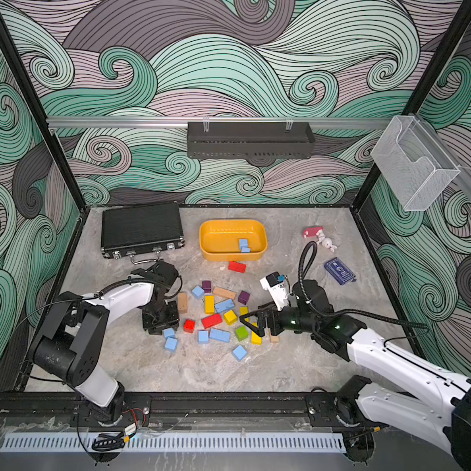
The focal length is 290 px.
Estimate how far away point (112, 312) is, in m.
0.518
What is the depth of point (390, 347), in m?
0.527
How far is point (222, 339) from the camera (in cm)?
86.6
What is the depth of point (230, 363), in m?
0.830
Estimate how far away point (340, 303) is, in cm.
95.3
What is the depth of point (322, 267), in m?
1.045
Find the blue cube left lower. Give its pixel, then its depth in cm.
(171, 344), 84.0 cm
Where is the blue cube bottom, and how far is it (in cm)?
(239, 353), 82.4 cm
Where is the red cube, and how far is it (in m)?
(189, 325), 0.883 m
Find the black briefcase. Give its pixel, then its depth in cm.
(118, 230), 106.8 cm
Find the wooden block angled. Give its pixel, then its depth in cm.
(217, 290), 97.6 cm
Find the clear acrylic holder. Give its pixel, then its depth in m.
(413, 162), 0.802 m
